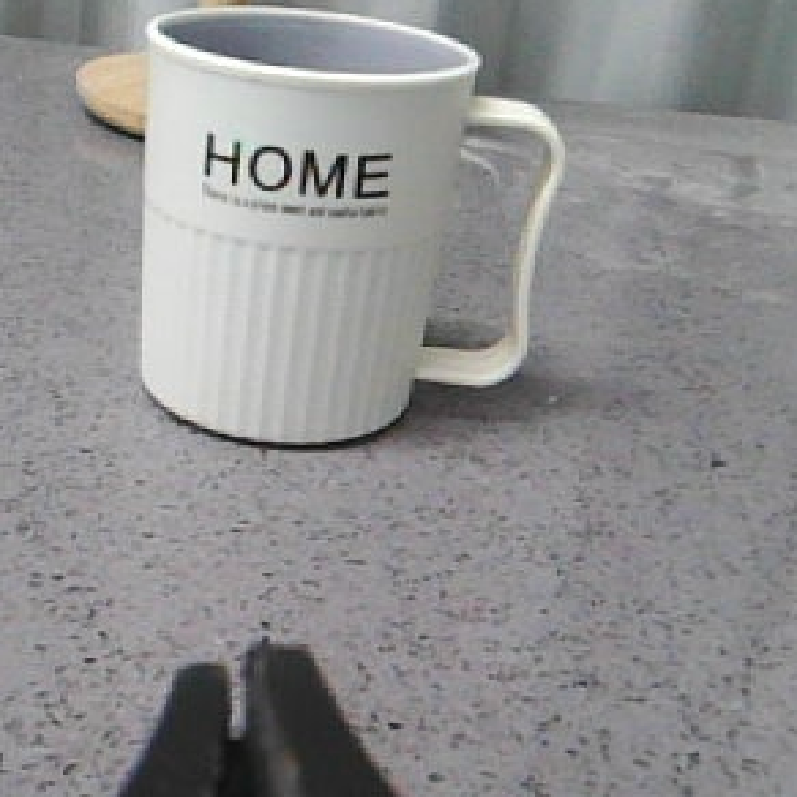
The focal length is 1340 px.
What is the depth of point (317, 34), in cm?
37.0
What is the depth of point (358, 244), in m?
0.320
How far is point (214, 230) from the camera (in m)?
0.321
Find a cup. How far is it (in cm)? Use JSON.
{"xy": [309, 222], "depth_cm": 31.5}
